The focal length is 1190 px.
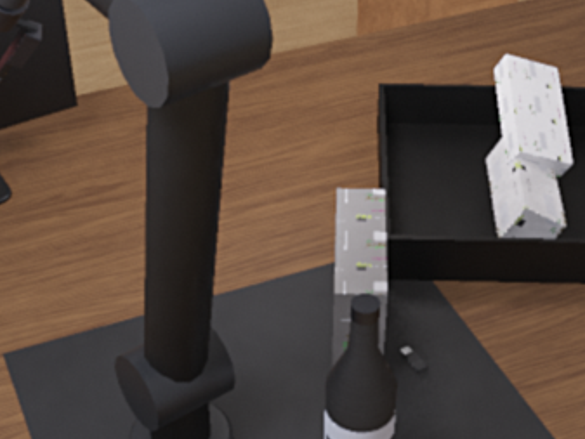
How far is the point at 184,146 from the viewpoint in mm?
1034

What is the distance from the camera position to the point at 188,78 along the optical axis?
954 mm

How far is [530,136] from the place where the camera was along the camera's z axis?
1.752m

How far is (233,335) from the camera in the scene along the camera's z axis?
1.577 meters

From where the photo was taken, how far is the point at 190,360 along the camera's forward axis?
1.262 metres

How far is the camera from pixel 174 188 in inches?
42.21

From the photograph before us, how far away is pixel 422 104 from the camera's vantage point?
1948mm

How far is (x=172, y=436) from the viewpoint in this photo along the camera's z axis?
1347 mm

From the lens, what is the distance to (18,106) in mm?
1824

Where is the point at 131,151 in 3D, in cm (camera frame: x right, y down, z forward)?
(-25.9, -10.8, 191.5)
